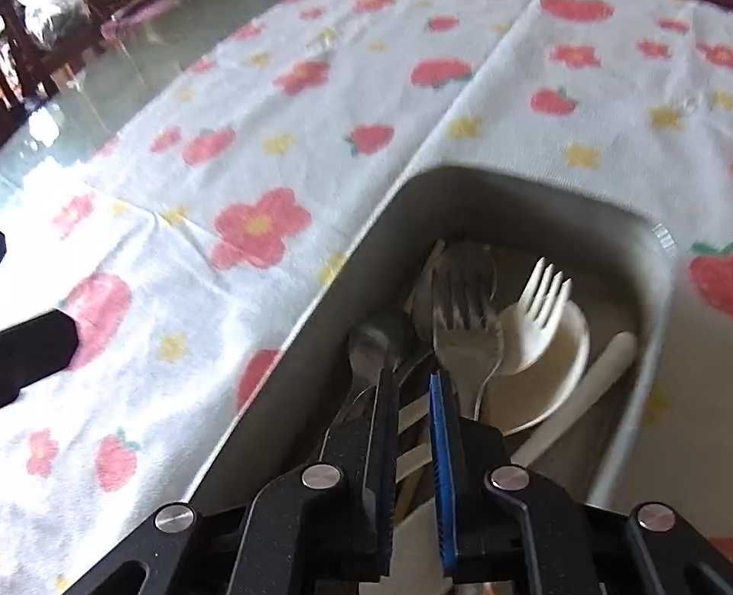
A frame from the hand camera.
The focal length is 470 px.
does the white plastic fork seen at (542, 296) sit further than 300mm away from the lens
No.

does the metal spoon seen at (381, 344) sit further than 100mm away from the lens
Yes.

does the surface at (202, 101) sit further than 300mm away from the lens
Yes.

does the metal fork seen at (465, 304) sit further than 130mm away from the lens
Yes.

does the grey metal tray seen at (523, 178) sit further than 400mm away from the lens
No.

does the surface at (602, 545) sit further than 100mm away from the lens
No.

